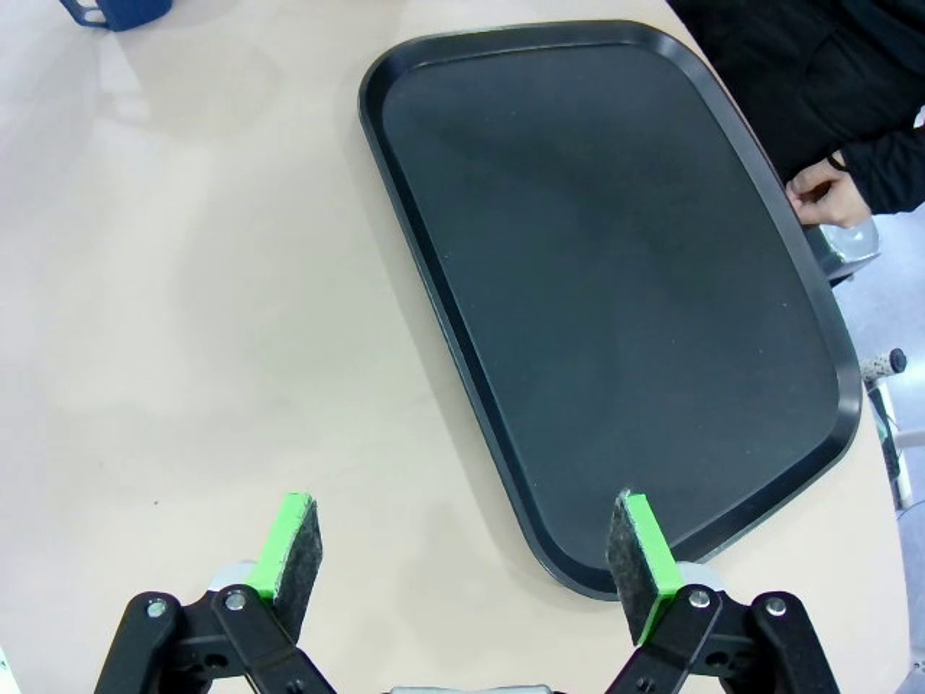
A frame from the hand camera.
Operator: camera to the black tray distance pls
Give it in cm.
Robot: Maybe 28.0cm.
